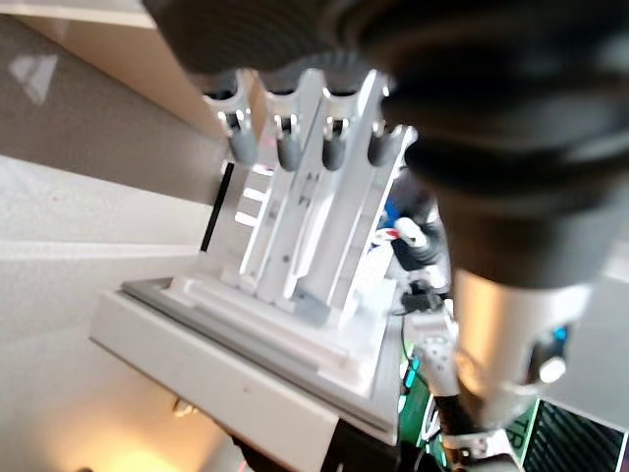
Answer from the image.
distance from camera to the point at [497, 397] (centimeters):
9
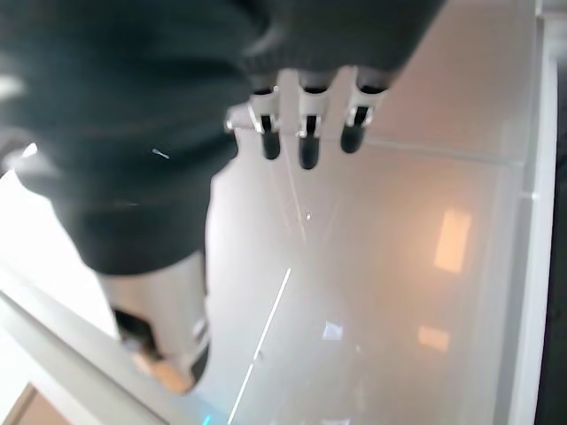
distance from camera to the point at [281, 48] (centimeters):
7
